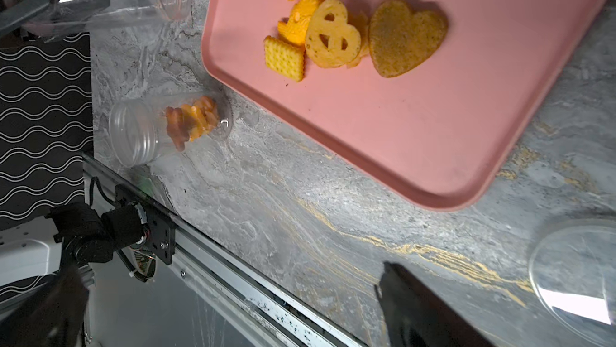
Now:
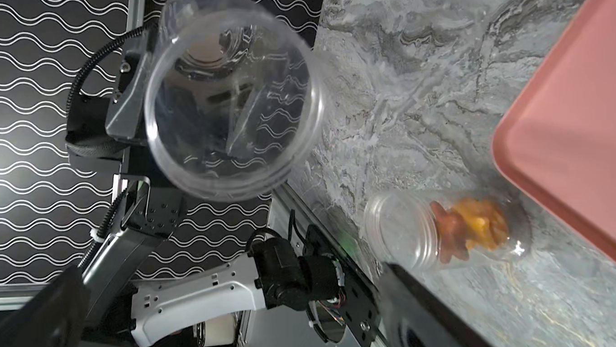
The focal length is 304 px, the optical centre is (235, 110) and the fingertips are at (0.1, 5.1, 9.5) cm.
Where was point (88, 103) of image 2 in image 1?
out of view
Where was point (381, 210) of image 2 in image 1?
[124, 122]
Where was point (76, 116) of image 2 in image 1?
out of view
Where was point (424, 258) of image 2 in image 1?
[146, 148]
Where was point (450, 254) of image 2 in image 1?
[182, 142]
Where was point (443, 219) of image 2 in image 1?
[170, 116]
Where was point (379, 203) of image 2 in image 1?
[121, 115]
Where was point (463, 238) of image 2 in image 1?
[188, 127]
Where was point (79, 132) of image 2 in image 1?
out of view
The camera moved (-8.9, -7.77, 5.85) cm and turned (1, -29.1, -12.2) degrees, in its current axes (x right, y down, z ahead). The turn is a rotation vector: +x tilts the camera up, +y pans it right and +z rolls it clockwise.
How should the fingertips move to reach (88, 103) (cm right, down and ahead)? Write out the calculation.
Same point in image 1: out of view, so can't triangulate
Depth ≈ 29.2 cm
Right of the camera = (x − centre x) × depth / focal length = (88 − 235) × 29.2 / 304 = -14.1 cm
Down from the camera = (y − centre y) × depth / focal length = (103 − 110) × 29.2 / 304 = -0.7 cm
Offset = (right, down, depth) − fingertips = (-14.1, -0.7, 29.2) − (0.1, 5.1, 9.5) = (-14.2, -5.8, 19.7) cm
Would the fingertips close on that exact spot? no
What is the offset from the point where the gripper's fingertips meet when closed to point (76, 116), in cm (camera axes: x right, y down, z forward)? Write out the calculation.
Same point in image 1: out of view, so can't triangulate
Depth ≈ 28.4 cm
Right of the camera = (x − centre x) × depth / focal length = (76 − 235) × 28.4 / 304 = -14.9 cm
Down from the camera = (y − centre y) × depth / focal length = (116 − 110) × 28.4 / 304 = 0.6 cm
Offset = (right, down, depth) − fingertips = (-14.9, 0.6, 28.4) − (0.1, 5.1, 9.5) = (-15.0, -4.5, 18.9) cm
Would the fingertips close on that exact spot? no
